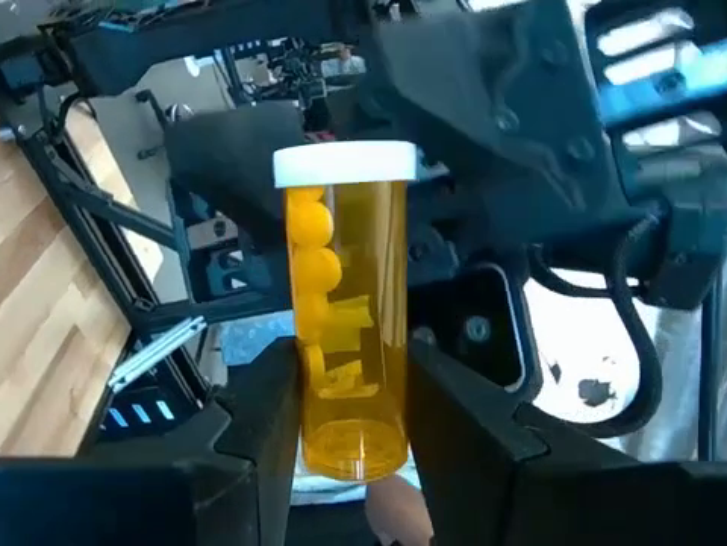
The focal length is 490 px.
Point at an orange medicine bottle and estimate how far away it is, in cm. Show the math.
Position in the image: (343, 179)
Endpoints: (346, 141), (346, 480)
Apparent size = 480 − 141 = 339 px
Actual size ≈ 6.0 cm
Distance from the camera = focal length × actual size ÷ apparent size = 490 × 6.0 ÷ 339 = 8.7 cm
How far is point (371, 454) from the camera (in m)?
0.091
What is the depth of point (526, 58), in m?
0.132
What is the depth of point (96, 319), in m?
0.641
